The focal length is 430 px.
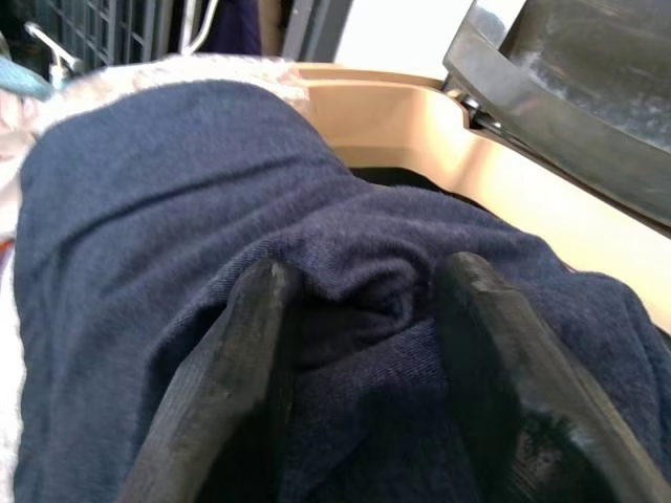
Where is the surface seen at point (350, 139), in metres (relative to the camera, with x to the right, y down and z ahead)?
(0.016, -0.103, 0.417)

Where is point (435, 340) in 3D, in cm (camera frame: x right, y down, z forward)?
(2.1, 2.0, 8.8)

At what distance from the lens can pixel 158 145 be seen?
17.4cm

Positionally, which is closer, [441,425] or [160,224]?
[441,425]

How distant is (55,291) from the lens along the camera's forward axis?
0.533 feet

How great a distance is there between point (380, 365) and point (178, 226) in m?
0.090

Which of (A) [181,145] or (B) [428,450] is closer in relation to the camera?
(B) [428,450]

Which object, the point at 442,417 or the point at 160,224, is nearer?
the point at 442,417

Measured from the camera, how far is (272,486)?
0.062 metres

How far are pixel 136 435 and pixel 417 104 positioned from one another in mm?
424

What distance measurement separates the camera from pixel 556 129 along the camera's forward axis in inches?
14.93

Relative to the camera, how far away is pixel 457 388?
3.05 inches

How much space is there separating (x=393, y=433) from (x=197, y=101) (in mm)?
163

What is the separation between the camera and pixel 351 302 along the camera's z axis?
0.296 feet

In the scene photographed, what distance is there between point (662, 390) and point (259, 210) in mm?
114

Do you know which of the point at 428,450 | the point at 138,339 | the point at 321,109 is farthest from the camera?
the point at 321,109

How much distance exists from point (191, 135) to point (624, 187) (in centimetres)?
33.8

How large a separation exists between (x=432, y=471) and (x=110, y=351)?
3.54 inches

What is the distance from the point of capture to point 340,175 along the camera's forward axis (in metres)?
0.153

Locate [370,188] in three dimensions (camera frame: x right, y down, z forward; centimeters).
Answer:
(1.2, -1.9, 14.4)

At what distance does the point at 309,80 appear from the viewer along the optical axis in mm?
368

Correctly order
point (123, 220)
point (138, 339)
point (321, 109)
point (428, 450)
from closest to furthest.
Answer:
point (428, 450), point (138, 339), point (123, 220), point (321, 109)

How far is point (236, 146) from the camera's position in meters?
0.167
